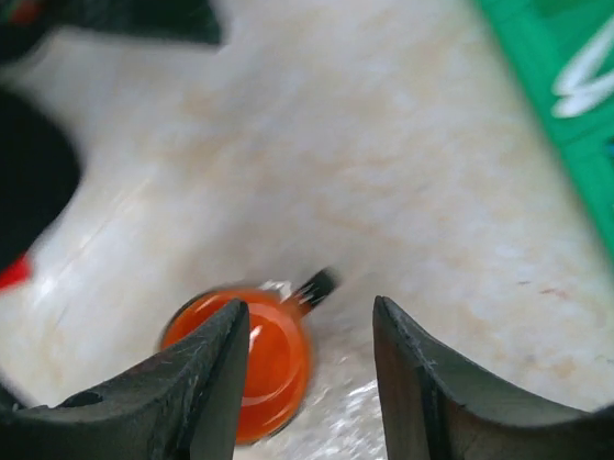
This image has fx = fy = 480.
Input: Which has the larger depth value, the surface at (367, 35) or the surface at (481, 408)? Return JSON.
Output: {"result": "surface at (367, 35)"}
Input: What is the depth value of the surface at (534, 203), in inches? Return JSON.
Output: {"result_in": 14.7}
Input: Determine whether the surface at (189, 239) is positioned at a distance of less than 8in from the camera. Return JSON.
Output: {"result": false}
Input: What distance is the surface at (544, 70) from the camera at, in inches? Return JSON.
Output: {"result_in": 13.7}
